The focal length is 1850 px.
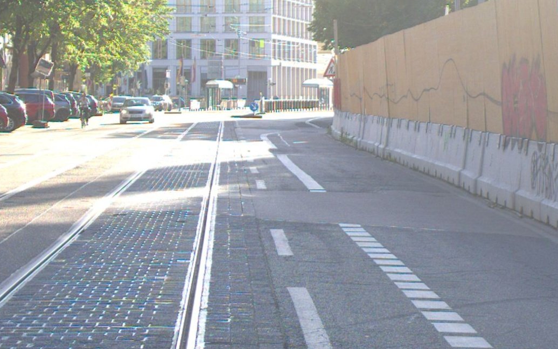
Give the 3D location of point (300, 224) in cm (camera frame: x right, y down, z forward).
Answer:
(25, 59, 2213)

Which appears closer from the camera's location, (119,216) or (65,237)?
(65,237)

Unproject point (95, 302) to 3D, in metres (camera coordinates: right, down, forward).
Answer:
(-1.33, 0.92, 13.38)

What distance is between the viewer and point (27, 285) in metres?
14.6

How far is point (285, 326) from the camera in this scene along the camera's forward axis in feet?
39.7

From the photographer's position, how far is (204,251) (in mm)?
17942

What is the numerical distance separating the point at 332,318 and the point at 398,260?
4739mm

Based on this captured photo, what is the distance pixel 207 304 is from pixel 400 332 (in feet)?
6.33

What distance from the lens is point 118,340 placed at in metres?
11.2

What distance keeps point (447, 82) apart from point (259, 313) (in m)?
24.5

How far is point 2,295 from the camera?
13655 millimetres

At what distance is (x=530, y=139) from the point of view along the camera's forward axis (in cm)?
2619

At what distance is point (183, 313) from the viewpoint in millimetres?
12555

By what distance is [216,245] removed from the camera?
18010 mm

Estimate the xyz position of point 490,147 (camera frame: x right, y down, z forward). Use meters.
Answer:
(3.47, -0.44, 30.22)

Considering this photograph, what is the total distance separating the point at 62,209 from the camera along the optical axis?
23695 millimetres

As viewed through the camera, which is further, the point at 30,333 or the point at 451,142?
the point at 451,142

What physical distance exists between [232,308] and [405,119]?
32.6 metres

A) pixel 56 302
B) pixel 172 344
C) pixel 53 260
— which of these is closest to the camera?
pixel 172 344

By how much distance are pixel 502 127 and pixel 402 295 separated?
50.4 ft

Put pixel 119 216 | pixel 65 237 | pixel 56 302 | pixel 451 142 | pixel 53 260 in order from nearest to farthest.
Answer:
pixel 56 302, pixel 53 260, pixel 65 237, pixel 119 216, pixel 451 142

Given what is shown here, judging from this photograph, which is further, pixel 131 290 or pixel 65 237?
pixel 65 237

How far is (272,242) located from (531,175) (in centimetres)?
757
